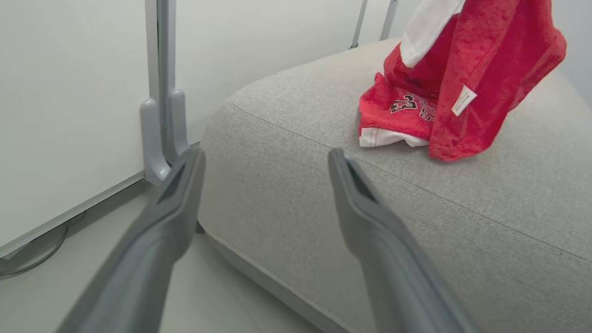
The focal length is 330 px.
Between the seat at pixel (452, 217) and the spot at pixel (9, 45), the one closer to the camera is the seat at pixel (452, 217).
